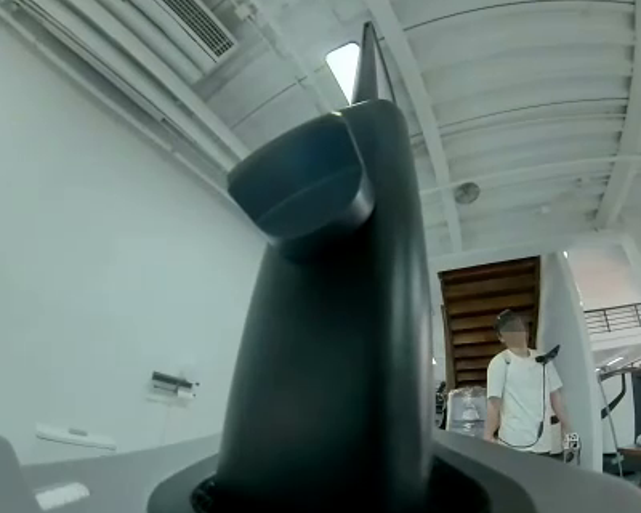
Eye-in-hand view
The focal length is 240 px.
**Question:** From this vantage point, how far off is the point at (199,364)?
**Answer:** Approximately 1.38 m.

**Question:** Determine whether the point at (503,233) is positioned farther from the camera than the point at (483,101).
**Answer:** Yes.

**Question:** From this vantage point, how far off is the point at (536,247)?
**Answer:** Approximately 1.88 m.

**Question:** Which is nearest the camera out of the point at (132,186) and the point at (550,212)?
**Answer:** The point at (132,186).

**Question:** What is the depth value of the point at (486,199)?
**Answer:** Approximately 1.92 m.

**Question:** Give the 3D distance separating the point at (132,186) and the point at (199,364).
**Answer:** Approximately 1.21 m.

**Question:** What's the length of the vector from the point at (503,233) to the point at (550,212)?
**Answer:** Approximately 0.51 m.

